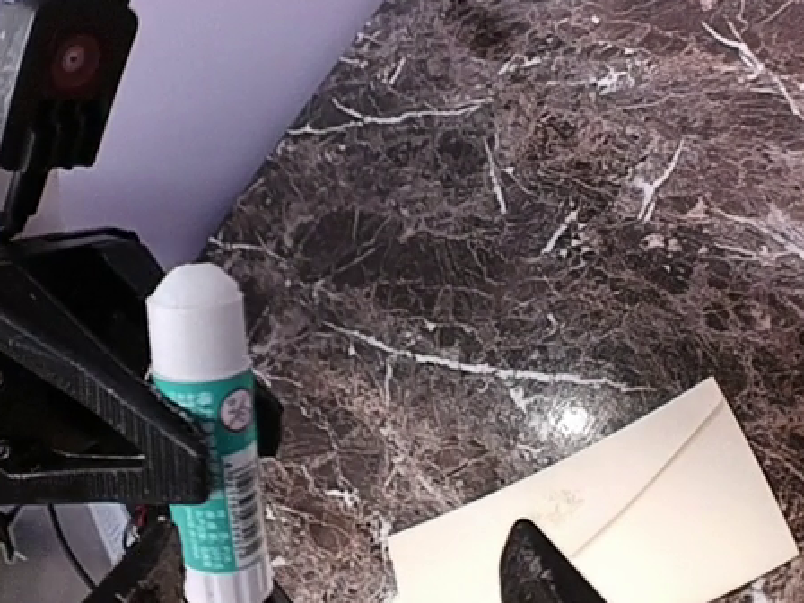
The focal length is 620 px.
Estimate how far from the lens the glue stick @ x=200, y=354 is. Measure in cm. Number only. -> 12.3
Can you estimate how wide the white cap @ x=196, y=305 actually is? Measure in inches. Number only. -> 0.8
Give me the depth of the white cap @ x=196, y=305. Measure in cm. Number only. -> 12.3
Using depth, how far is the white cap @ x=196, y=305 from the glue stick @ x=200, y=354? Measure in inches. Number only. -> 0.4
